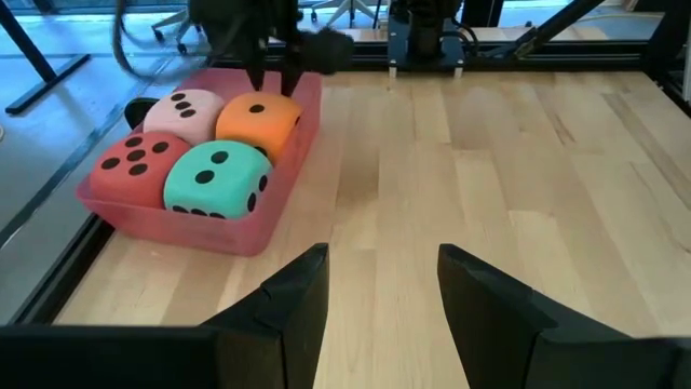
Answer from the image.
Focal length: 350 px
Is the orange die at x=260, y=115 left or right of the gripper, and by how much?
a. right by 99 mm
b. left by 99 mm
b.
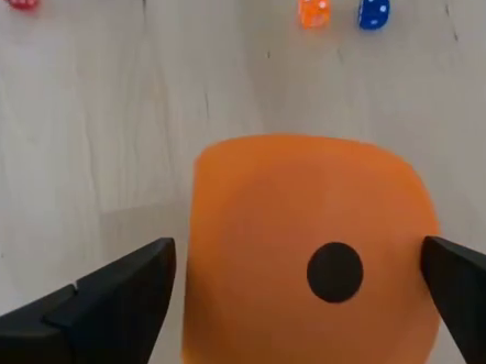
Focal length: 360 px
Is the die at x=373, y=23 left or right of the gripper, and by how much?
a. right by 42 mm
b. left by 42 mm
a.
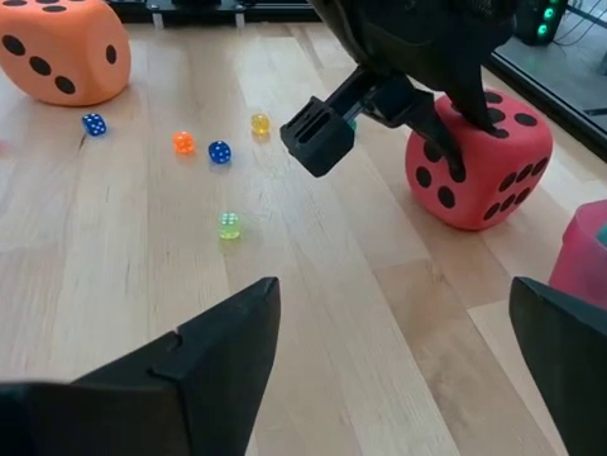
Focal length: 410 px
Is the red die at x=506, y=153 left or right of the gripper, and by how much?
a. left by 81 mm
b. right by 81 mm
b.
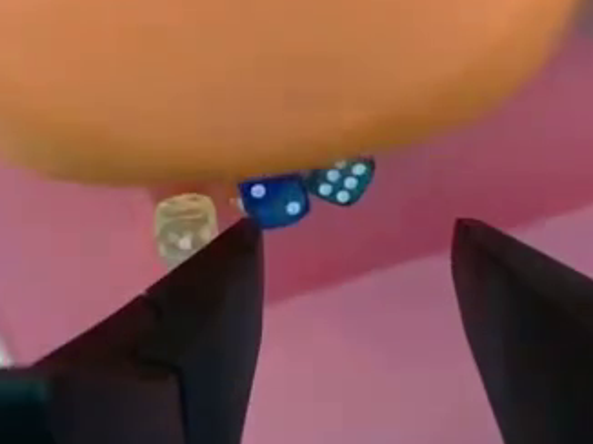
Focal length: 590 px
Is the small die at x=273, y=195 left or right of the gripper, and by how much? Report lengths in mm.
Left by 18 mm
